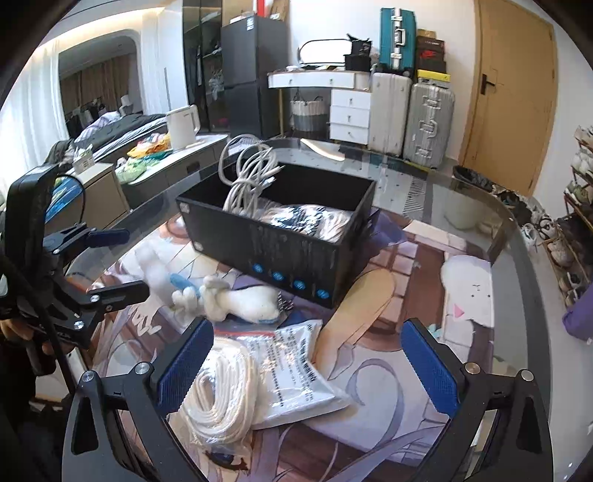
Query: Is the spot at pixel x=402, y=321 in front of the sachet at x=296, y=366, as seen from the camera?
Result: nope
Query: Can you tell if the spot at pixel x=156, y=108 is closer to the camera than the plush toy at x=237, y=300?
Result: nope
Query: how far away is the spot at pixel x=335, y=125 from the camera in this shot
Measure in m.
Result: approximately 1.751 m
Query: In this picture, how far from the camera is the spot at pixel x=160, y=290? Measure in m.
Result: approximately 0.175 m
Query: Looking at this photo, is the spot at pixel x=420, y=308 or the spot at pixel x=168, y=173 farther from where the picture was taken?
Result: the spot at pixel x=168, y=173
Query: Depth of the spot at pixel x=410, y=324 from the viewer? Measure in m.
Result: approximately 0.098 m
